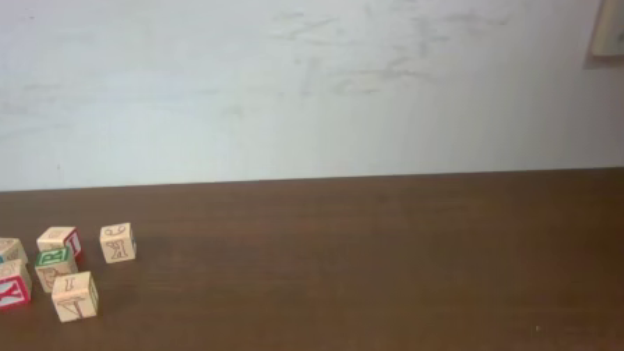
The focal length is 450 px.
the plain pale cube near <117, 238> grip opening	35 millimeters
